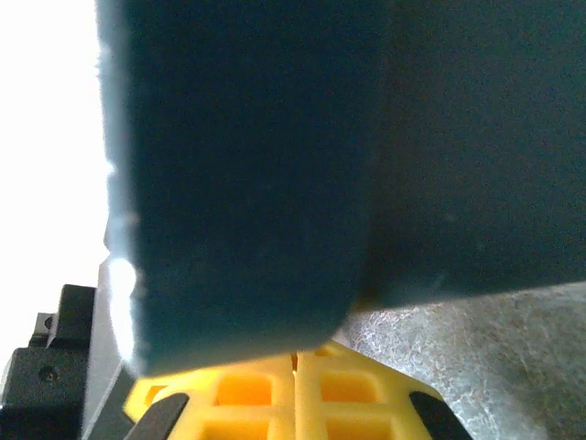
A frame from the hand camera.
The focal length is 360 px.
The surface at (46, 367) lies at roughly 11.7 cm from the camera.
Between the surface at (565, 290) and the surface at (474, 66), the distance is 5.1 cm.
The distance separating the surface at (63, 143) and the surface at (46, 367) is roughly 69.0 cm.
